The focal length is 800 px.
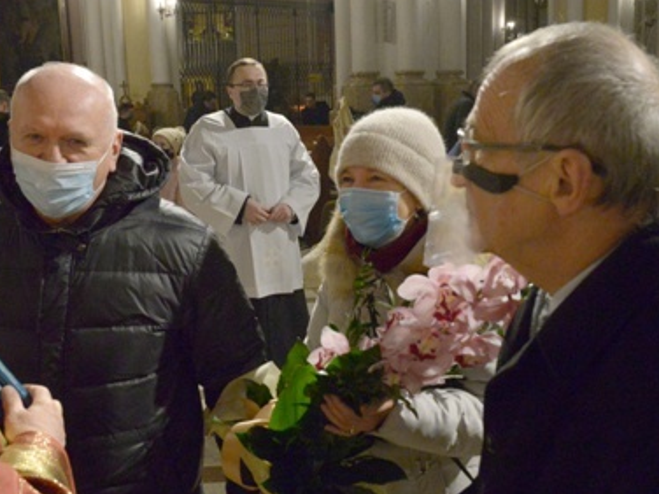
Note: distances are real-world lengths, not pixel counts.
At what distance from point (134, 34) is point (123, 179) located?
13204 mm

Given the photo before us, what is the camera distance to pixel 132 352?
192 centimetres

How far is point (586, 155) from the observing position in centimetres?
113

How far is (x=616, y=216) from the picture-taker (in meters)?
1.16

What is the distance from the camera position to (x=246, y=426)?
1.68 metres

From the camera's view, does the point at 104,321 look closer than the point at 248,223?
Yes

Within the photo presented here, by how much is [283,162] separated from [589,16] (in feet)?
31.8

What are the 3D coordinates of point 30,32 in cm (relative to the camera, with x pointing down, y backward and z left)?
(-478, -1767, 667)

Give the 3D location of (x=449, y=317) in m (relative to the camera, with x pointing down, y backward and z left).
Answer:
(0.14, -1.56, -0.23)

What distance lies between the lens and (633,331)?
1.06 meters

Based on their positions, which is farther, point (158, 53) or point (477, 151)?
point (158, 53)

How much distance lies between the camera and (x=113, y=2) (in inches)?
554

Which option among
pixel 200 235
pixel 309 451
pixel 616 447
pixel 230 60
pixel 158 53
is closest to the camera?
pixel 616 447

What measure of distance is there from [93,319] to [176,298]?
205 mm

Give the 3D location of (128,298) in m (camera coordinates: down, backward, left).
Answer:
(0.13, -1.92, 0.49)

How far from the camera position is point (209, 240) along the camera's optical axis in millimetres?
2051

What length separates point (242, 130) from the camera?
475 centimetres

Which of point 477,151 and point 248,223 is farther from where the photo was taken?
point 248,223

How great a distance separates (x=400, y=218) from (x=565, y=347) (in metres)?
1.02

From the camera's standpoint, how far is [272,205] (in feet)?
15.7

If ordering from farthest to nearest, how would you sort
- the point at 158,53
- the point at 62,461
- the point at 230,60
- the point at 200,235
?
the point at 230,60, the point at 158,53, the point at 200,235, the point at 62,461

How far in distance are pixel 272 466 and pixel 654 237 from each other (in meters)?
0.89

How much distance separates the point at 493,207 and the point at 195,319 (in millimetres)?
990
